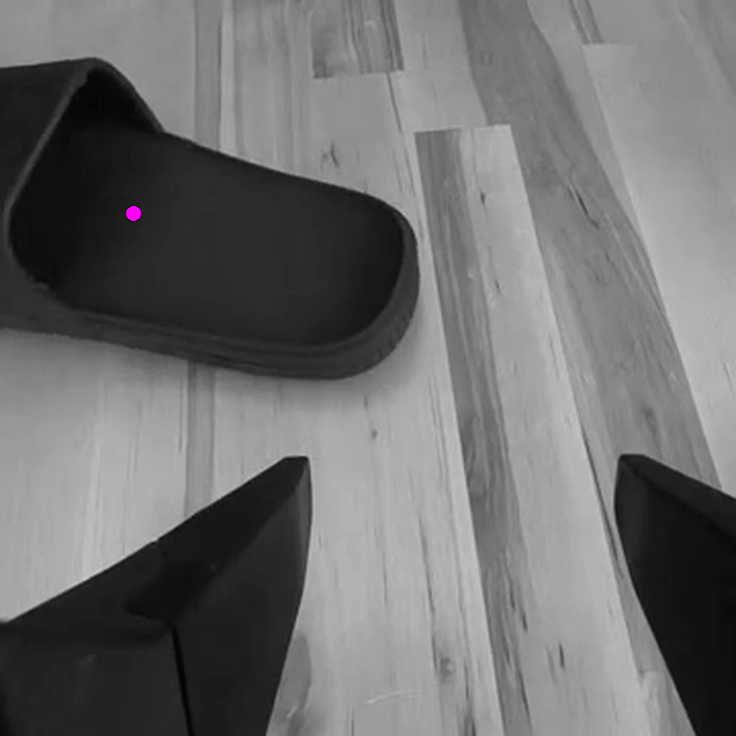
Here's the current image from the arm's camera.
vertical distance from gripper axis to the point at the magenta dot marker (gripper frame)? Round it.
Up: 1 inch
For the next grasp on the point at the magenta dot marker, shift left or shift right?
Left
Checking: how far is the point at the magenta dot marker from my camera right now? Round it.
10 inches
